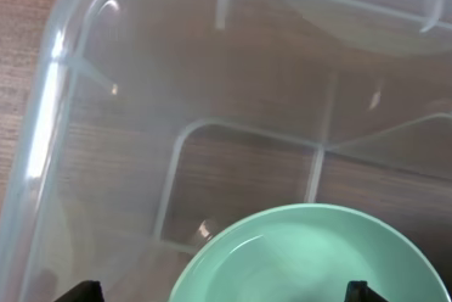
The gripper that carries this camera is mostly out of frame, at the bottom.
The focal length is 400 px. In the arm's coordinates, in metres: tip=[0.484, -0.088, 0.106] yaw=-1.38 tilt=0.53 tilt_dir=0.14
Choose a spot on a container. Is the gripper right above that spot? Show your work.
Container: at (266, 78)
Spot straight below the gripper: (217, 239)
Error right in the image ≈ 0.015 m
Error up in the image ≈ 0.064 m
Image right, in the arm's axes = (cos(yaw), sin(yaw)) = (cos(-1.38), sin(-1.38)) = (0.190, -0.982)
Image up, in the arm's axes = (-sin(yaw), cos(yaw)) = (0.982, 0.190)
Move = error right × image right + error up × image up = 0.015 × (0.190, -0.982) + 0.064 × (0.982, 0.190) = (0.066, -0.003) m
New position = tip + move = (0.484, -0.088) + (0.066, -0.003) = (0.550, -0.091) m
Distance to move = √(0.066² + (-0.003)²) = 0.066 m
Lined up (within 0.02 m)? 0.066 ≥ 0.02, so no
